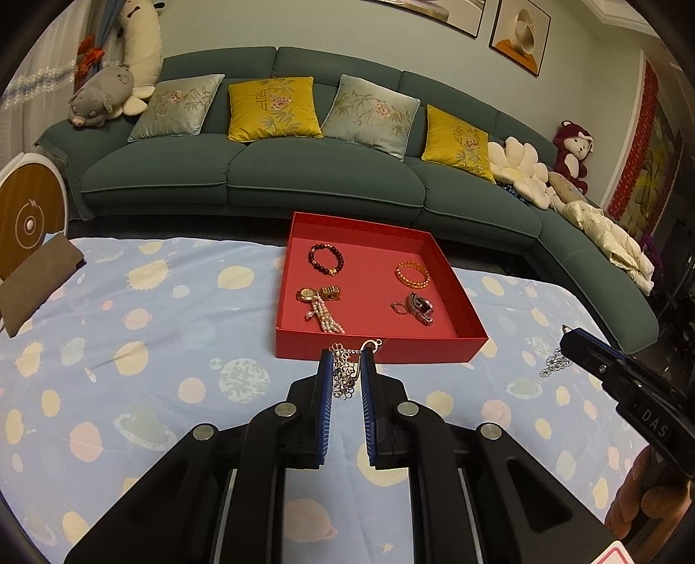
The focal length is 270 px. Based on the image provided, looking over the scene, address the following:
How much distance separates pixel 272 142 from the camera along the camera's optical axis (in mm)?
934

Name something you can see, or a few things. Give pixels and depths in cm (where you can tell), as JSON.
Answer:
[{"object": "red tray", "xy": [460, 289], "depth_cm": 35.3}, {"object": "silver chain earring", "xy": [344, 378]}, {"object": "spotted cloth", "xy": [143, 329], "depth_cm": 24.5}]

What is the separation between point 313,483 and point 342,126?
4.216 feet

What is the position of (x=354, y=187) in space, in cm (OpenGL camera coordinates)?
(1.7, 35.0, -85.5)

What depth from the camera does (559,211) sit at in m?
1.303

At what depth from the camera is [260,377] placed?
0.815 ft

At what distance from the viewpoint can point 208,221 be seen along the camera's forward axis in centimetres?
111.3

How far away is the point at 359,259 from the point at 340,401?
24.7 cm

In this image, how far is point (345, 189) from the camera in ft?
2.792

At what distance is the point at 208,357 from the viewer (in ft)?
0.816

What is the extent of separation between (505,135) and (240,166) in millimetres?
1648

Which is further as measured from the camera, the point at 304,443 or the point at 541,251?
the point at 541,251

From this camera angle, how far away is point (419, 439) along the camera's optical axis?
0.059 m

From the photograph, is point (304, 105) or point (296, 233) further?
point (304, 105)

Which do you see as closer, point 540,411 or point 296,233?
point 540,411

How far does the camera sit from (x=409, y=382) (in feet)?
0.917

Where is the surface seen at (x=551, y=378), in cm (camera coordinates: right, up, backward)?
(31.4, -13.5, -31.6)

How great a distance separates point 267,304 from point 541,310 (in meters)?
0.508
